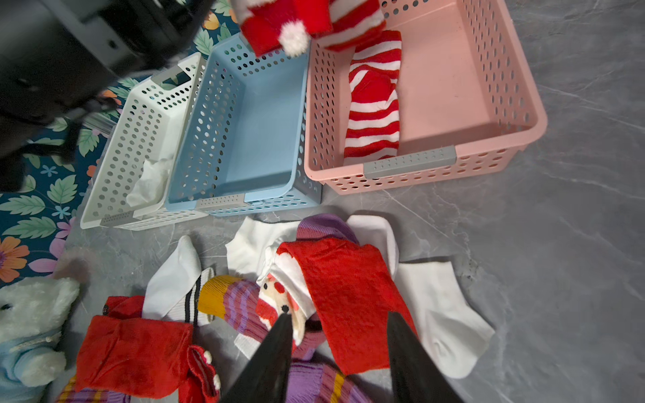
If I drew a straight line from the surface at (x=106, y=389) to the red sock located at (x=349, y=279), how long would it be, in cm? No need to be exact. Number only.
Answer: 33
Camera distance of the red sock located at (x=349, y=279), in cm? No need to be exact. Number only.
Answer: 23
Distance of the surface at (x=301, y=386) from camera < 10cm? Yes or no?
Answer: No.
